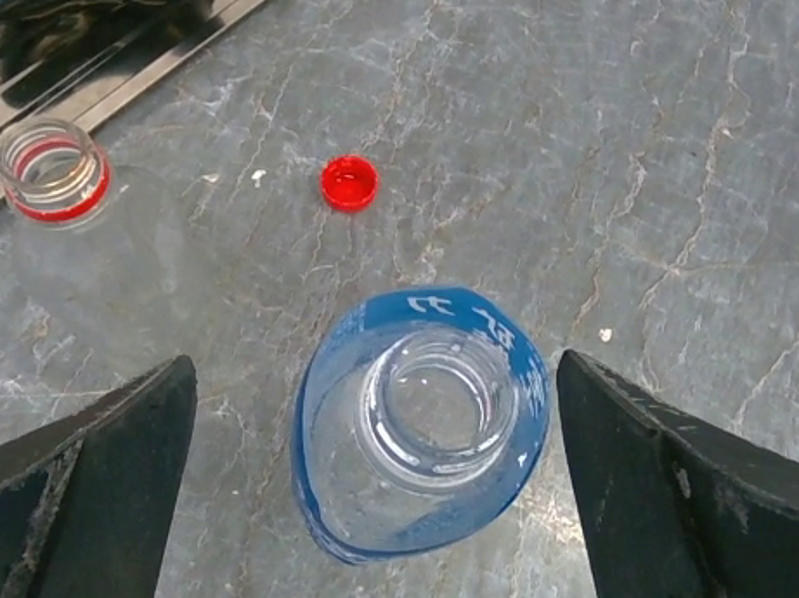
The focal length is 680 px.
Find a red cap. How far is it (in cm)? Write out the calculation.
Pixel: (350, 182)
Edges: (319, 183), (378, 183)
Size in the image = 378 - 319 = 59 px
Physical size ~ 3.2 cm
Depth = focal length * physical size / size in the image = 680 * 3.2 / 59 = 36.9 cm
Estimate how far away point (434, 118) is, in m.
0.394
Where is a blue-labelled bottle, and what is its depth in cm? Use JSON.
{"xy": [418, 442], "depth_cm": 13.3}
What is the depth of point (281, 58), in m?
0.403
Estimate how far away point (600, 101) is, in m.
0.407
